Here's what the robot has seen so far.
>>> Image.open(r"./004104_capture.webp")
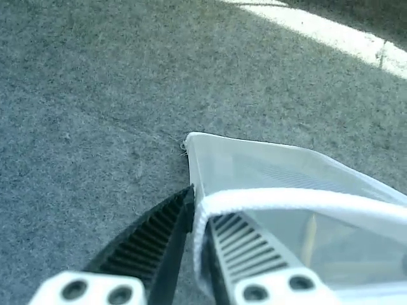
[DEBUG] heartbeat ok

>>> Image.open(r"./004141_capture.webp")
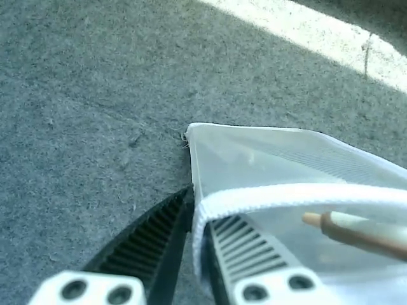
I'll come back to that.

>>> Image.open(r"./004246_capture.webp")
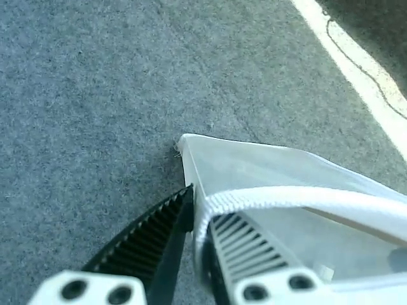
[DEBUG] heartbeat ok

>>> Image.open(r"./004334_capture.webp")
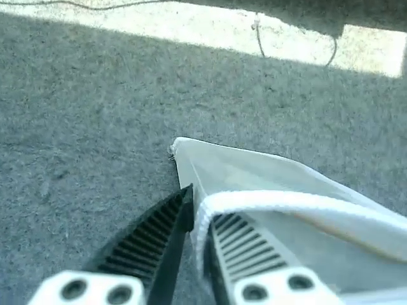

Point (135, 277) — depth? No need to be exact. approximately 0.08 m
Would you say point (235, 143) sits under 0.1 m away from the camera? no
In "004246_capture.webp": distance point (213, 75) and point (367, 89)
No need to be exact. approximately 0.19 m
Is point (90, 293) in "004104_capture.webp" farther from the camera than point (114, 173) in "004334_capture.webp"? no
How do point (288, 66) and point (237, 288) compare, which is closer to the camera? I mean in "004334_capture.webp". point (237, 288)
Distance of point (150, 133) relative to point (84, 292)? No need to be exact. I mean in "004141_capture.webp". approximately 0.23 m
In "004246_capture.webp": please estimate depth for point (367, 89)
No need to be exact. approximately 0.35 m
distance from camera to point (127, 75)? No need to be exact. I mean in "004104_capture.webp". approximately 0.31 m
